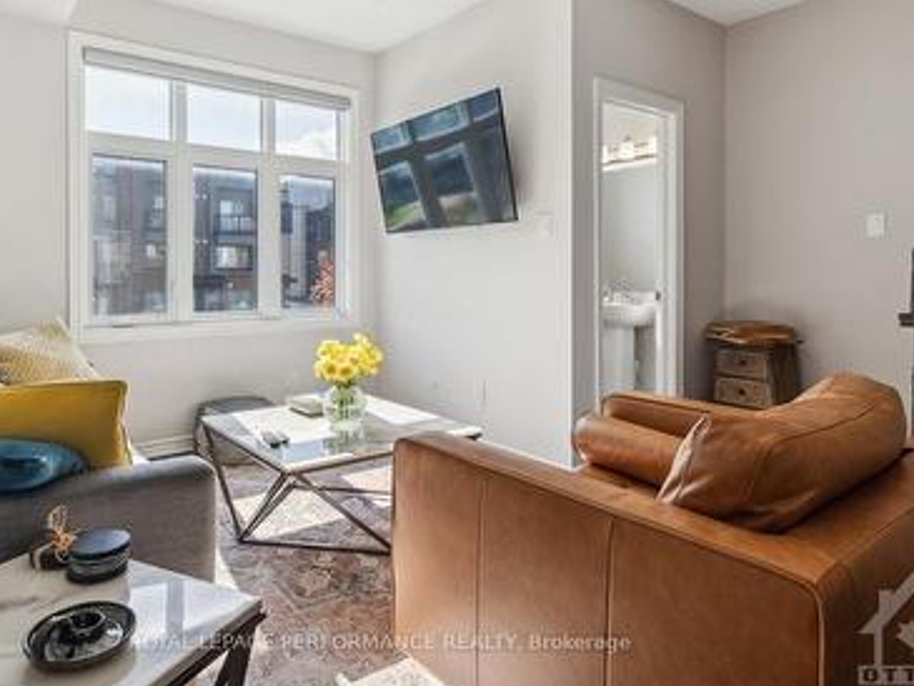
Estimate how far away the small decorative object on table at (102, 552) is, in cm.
116.9
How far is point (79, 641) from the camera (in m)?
0.944
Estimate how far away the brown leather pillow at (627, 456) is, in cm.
162.2
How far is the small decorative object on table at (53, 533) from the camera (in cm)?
121.9
